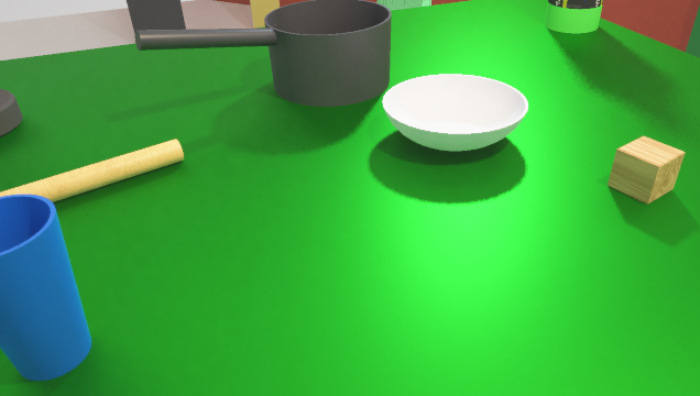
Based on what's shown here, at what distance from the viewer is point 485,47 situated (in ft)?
2.950

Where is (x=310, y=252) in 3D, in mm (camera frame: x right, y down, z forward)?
(-34, 47, 486)

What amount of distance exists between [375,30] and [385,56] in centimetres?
4.9

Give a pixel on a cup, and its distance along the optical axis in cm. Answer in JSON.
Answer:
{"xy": [17, 281], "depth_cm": 33.0}

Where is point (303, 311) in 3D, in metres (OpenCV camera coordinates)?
(-0.036, 0.087, 0.427)

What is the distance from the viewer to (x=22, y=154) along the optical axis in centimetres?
65.8

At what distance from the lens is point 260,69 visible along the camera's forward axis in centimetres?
85.7

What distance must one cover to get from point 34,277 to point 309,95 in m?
0.455

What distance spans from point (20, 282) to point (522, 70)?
27.36 inches

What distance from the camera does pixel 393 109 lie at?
65.9cm

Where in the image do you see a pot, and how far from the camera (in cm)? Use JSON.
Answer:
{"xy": [307, 56], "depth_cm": 70.0}

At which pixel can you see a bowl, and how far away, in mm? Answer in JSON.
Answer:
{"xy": [455, 110], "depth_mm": 691}

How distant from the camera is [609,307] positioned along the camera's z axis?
418mm

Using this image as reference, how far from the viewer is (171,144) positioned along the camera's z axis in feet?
2.006

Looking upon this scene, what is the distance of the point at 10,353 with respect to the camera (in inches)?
14.38

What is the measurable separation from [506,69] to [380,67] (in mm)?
205

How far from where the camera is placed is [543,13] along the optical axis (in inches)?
40.95

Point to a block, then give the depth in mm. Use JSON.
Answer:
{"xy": [645, 169], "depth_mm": 514}
